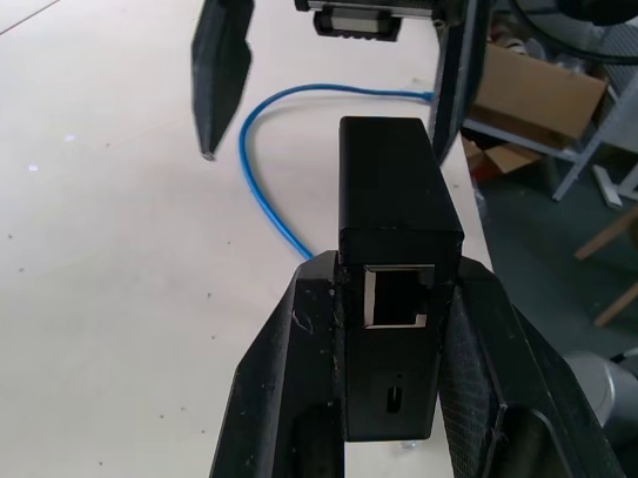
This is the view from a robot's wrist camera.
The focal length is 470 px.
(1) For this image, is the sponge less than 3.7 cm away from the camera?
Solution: Not visible
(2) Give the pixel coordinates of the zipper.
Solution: Not visible
(3) What's the distance from my viewpoint to the small black box in cm? No need to be exact. Digits only.
Solution: 7
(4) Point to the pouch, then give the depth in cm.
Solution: Not in this picture
